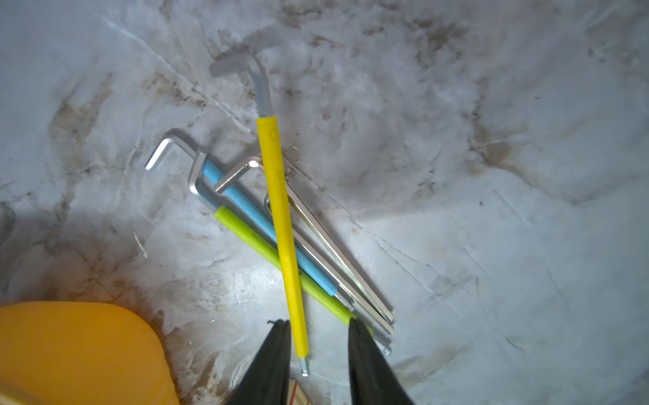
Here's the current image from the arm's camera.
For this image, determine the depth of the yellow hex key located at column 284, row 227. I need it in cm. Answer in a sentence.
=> The yellow hex key located at column 284, row 227 appears at a camera distance of 11.8 centimeters.
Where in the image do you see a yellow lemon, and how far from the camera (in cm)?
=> I can't tell, because I don't see any yellow lemon.
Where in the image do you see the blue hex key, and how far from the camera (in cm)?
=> column 245, row 204, 13.0 centimeters
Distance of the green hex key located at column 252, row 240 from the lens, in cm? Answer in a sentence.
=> The camera's distance to the green hex key located at column 252, row 240 comes out to 13.4 centimeters.
